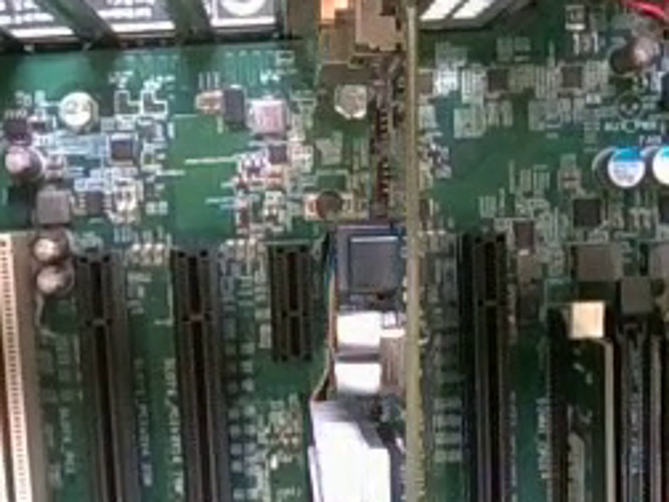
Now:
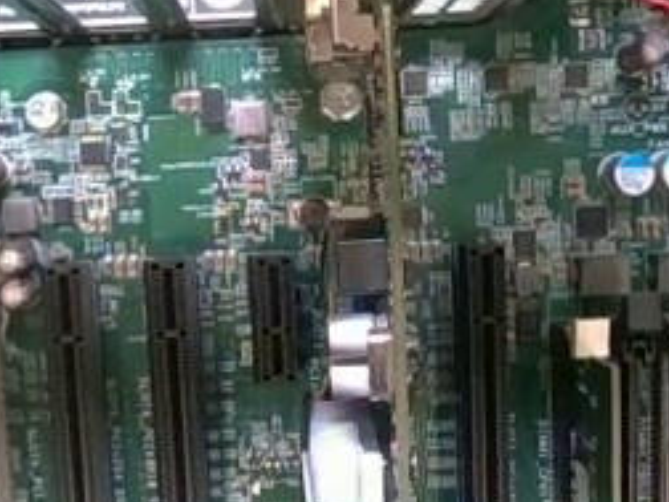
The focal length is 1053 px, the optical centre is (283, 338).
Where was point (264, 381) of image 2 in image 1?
[282, 361]
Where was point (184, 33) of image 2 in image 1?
[206, 38]
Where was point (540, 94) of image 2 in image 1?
[538, 94]
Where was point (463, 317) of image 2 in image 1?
[467, 301]
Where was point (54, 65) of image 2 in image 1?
[85, 67]
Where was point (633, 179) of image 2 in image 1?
[625, 172]
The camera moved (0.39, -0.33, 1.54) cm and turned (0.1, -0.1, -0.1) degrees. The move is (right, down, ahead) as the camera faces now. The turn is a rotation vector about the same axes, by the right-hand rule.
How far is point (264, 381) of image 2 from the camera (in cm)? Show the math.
Same point in image 1: (282, 361)
Lens distortion: small
Corrected for the turn = (282, 361) rotated by (-0.1, 0.1, 0.1) degrees = (284, 363)
Parallax in x = 284 − 264 = 20 px
Pixels from centre = 284 − 283 = 1 px
Depth = (focal length × move right − pixels from centre × move ahead) ÷ parallax = (1053 × 0.39 − 1 × 1.54) ÷ 20 = (410.67 − 1.54) ÷ 20 = 409.13 ÷ 20 = 20.5 cm
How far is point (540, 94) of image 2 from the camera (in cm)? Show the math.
Same point in image 1: (538, 94)
Lens distortion: small
Corrected for the turn = (538, 94) rotated by (-0.1, 0.1, 0.1) degrees = (540, 96)
Parallax in y = 96 − 94 = 2 px, too small to triangulate
Depth by eye ≈ 20.5 cm
